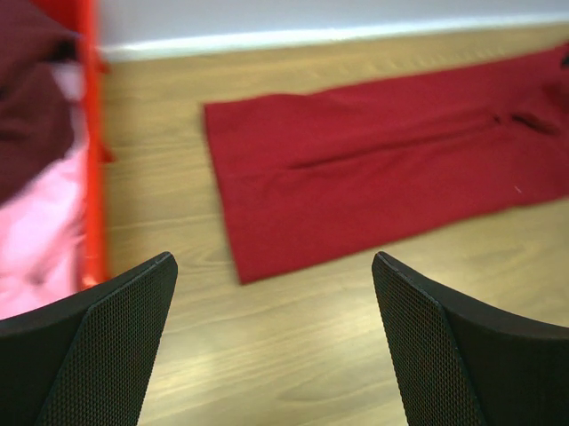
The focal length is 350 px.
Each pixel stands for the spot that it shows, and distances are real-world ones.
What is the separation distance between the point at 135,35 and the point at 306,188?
336 millimetres

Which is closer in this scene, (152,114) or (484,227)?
(484,227)

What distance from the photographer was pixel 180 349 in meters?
0.316

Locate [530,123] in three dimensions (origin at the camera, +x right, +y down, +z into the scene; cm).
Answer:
(34.4, -13.2, 48.6)

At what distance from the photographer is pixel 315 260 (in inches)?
14.39

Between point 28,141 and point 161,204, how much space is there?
0.131m

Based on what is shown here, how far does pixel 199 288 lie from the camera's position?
34.3 cm

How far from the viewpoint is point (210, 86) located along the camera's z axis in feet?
1.535

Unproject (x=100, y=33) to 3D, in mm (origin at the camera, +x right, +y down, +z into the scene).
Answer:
(-255, -253, 472)

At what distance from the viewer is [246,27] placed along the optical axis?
0.516m

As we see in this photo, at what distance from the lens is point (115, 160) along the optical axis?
40.1 cm

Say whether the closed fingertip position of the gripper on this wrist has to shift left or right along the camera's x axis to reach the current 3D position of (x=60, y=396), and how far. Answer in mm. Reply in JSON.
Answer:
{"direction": "left", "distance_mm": 43}

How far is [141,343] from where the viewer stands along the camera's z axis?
115 millimetres

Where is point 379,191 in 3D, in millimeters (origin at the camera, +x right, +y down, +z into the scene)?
(109, -31, 411)

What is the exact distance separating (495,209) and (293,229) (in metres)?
0.248

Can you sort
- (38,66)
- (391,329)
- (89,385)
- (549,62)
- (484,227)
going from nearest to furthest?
(89,385)
(391,329)
(38,66)
(484,227)
(549,62)

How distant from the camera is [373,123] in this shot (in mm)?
457

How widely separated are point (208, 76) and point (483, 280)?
426 mm

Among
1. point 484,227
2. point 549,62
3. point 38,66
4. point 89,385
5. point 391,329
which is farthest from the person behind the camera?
point 549,62

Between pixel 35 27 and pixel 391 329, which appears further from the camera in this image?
pixel 35 27

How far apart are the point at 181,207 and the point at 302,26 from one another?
352 mm

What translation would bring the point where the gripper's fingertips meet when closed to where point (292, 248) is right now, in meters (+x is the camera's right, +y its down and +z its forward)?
(0.012, 0.014, 0.220)

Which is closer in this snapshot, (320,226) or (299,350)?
(299,350)

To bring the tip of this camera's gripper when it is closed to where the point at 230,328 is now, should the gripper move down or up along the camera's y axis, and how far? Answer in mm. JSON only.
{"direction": "down", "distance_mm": 87}

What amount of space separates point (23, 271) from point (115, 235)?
9.3 centimetres

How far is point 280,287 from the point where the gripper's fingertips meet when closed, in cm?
20.8

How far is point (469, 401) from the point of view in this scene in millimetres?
72
